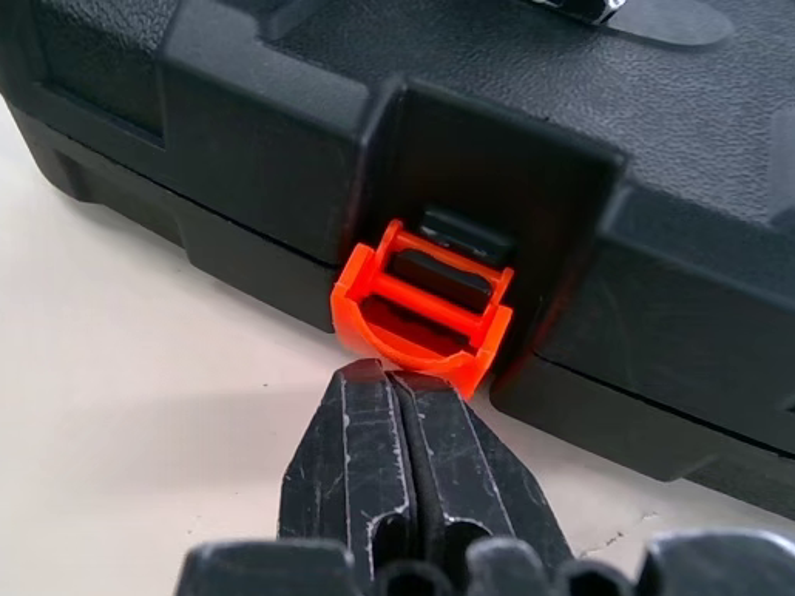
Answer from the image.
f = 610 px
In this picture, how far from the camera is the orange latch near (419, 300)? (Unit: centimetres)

10 cm

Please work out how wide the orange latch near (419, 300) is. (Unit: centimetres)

3 cm

